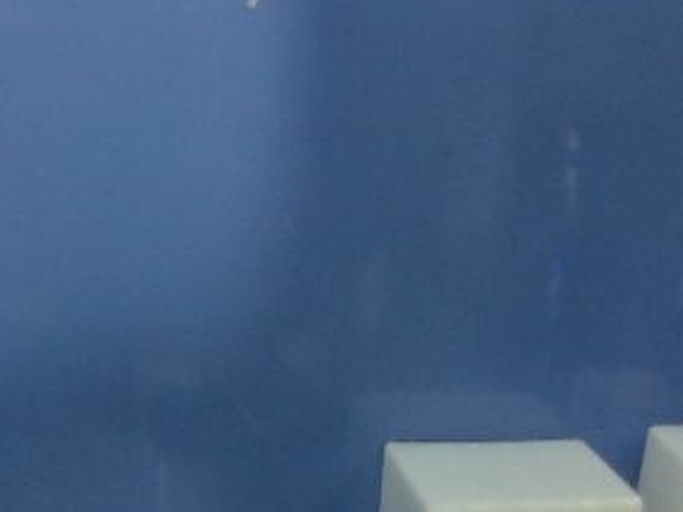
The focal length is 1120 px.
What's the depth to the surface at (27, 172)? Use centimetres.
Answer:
I'd say 14.8 centimetres.
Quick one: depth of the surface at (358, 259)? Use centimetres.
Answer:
Somewhere near 16.3 centimetres.
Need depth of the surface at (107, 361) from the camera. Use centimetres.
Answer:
I'd estimate 15.8 centimetres.
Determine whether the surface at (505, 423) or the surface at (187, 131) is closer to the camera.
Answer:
The surface at (187, 131) is closer.
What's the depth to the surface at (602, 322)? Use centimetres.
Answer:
The depth is 17.6 centimetres.
